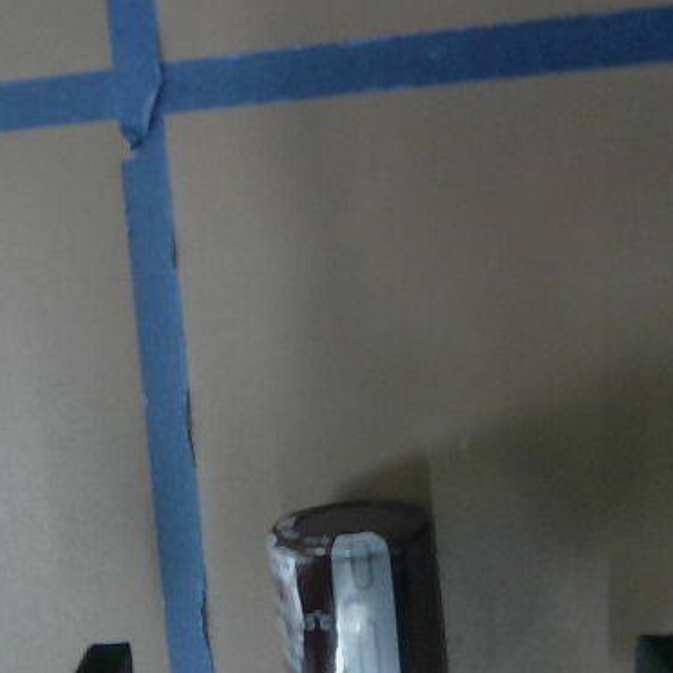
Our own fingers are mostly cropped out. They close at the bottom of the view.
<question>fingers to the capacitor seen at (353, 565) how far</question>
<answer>~3.2 centimeters.</answer>
